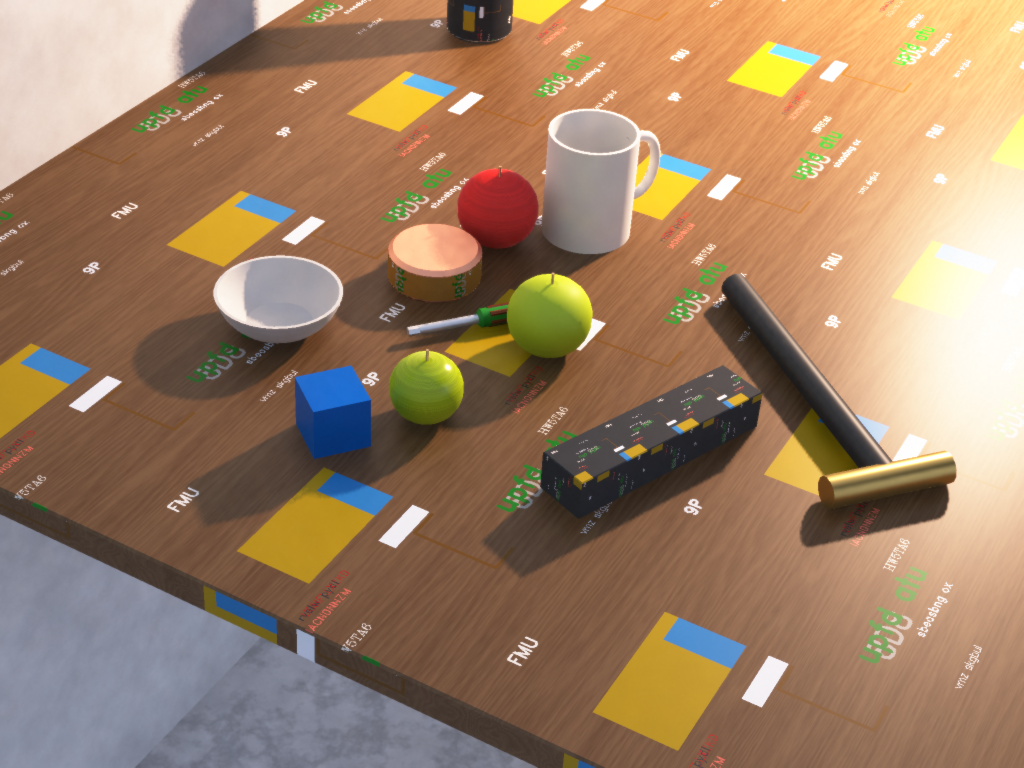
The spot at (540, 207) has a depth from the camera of 1.8 m.
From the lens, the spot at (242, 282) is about 1.6 m away.
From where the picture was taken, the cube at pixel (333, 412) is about 1.4 m away.
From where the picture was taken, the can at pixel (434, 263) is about 1.6 m away.
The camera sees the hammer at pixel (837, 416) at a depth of 1.5 m.
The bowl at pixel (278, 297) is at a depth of 1.6 m.
